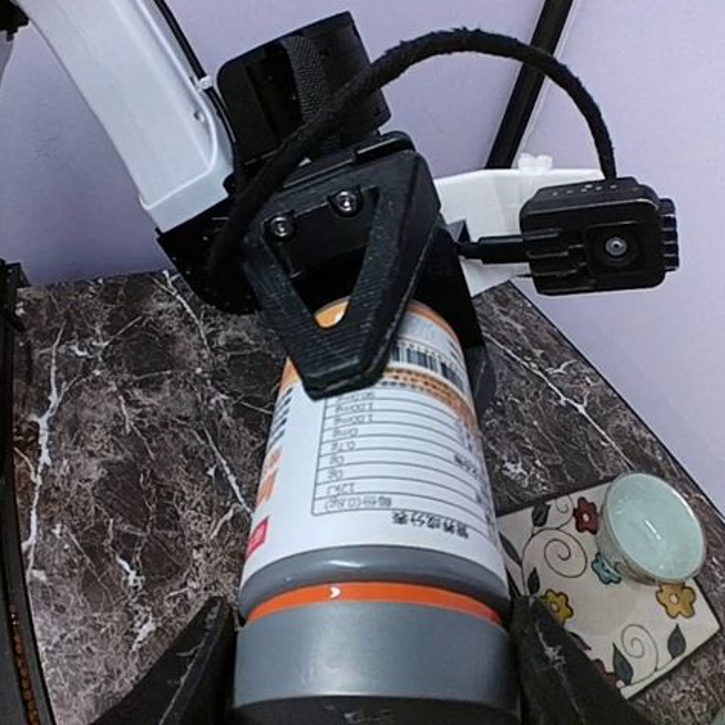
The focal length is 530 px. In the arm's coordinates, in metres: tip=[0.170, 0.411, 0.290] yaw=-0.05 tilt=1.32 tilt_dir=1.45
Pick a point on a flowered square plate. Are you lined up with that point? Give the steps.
Flowered square plate: pixel (635, 629)
Where the gripper would land if it went straight down: (372, 624)
Offset right in the picture ≈ 0.320 m
Offset up in the picture ≈ 0.103 m
Picture right, in the arm's axes = (cos(yaw), sin(yaw)) = (cos(-0.05), sin(-0.05)) = (0.999, -0.050)
Picture up, in the arm's axes = (-sin(yaw), cos(yaw)) = (0.050, 0.999)
Move = offset right × picture right + offset up × picture up = 0.320 × (0.999, -0.050) + 0.103 × (0.050, 0.999) = (0.325, 0.087) m
Goal = tip + move = (0.170, 0.411) + (0.325, 0.087) = (0.495, 0.498) m
Length of the move = √(0.325² + 0.087²) = 0.336 m
Lined up (within 0.02 m)? 0.336 ≥ 0.02, so no
